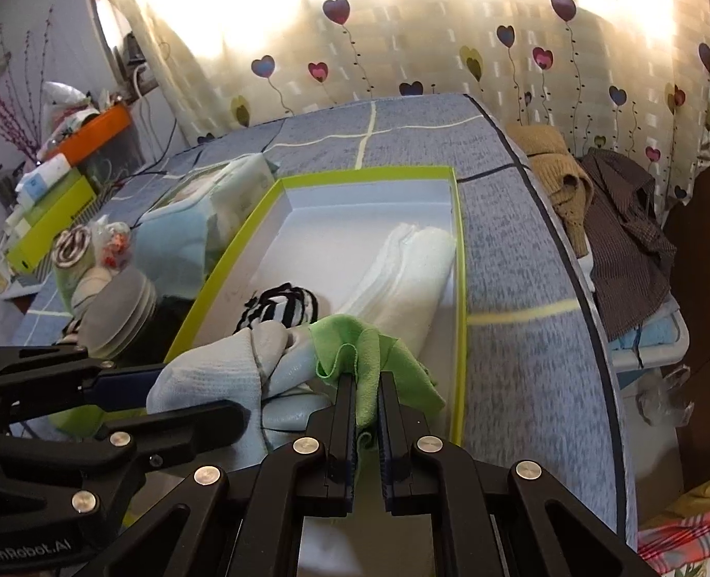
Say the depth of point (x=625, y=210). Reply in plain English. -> Depth: 45.2 cm.
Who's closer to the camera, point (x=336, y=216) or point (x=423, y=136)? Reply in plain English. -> Closer: point (x=336, y=216)
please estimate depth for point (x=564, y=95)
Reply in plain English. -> Approximately 48.5 cm.
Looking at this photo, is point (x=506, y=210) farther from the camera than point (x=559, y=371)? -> yes
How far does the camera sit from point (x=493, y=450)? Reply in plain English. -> It's roughly 12.2 cm from the lens.
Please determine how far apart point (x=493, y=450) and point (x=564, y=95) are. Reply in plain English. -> It comes to 72.7 cm.
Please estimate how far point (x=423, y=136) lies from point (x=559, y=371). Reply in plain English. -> Just about 31.8 cm.
